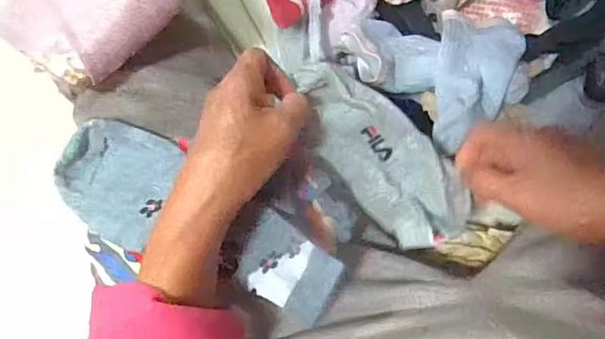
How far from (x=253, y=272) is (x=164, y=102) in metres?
0.150

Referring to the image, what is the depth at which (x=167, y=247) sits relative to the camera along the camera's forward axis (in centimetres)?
33.2

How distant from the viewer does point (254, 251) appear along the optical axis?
1.280 ft

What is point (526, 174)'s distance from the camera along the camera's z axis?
36.6 cm

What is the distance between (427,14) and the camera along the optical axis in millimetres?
526

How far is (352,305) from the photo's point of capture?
414 mm

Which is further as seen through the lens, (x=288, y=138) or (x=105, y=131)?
(x=105, y=131)

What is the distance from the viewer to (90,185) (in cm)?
42.0

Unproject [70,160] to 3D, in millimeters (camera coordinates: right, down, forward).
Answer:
(-176, -7, 428)

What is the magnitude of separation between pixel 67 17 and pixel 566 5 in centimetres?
41.4

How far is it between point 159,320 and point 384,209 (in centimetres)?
18.9

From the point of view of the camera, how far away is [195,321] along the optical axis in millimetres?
328

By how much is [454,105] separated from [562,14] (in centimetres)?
14.3

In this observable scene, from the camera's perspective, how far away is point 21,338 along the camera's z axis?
741 millimetres

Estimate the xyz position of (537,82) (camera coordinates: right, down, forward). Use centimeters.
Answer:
(21.9, -8.1, 52.5)

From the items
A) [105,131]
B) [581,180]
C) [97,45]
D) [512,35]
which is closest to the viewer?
[581,180]

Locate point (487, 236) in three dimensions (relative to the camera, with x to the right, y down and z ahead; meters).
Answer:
(0.165, 0.060, 0.503)

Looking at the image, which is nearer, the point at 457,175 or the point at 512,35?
the point at 457,175

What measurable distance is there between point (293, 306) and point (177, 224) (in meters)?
0.105

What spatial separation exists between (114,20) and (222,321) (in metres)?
0.217

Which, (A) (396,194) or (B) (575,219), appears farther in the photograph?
(A) (396,194)

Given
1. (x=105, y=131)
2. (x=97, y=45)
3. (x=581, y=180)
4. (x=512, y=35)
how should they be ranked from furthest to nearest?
1. (x=512, y=35)
2. (x=105, y=131)
3. (x=97, y=45)
4. (x=581, y=180)

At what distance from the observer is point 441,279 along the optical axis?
1.421ft
